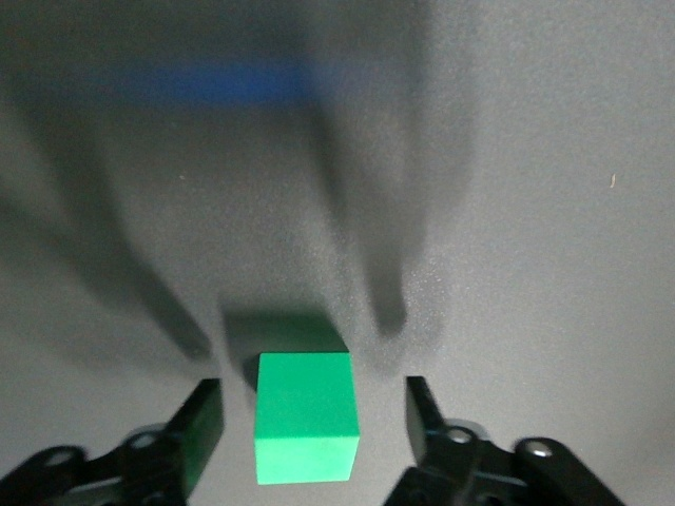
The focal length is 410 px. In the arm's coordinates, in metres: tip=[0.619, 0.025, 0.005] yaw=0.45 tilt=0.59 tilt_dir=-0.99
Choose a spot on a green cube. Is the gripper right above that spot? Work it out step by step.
Green cube: pixel (308, 432)
Spot straight below the gripper: (315, 411)
Error right in the image: about -0.002 m
Error up in the image: about 0.021 m (measured in the arm's xy plane; from this camera angle, the point appears below the landing spot)
Image right, in the arm's axes = (cos(yaw), sin(yaw)) = (cos(0.45), sin(0.45)) = (0.900, 0.435)
Image up, in the arm's axes = (-sin(yaw), cos(yaw)) = (-0.435, 0.900)
Move = error right * image right + error up * image up = -0.002 * (0.900, 0.435) + 0.021 * (-0.435, 0.900) = (-0.011, 0.018) m
Goal = tip + move = (0.619, 0.025) + (-0.011, 0.018) = (0.608, 0.043) m
Length of the move = sqrt((-0.011)^2 + 0.018^2) = 0.021 m
Lined up (within 0.02 m)? 0.021 >= 0.02, so no
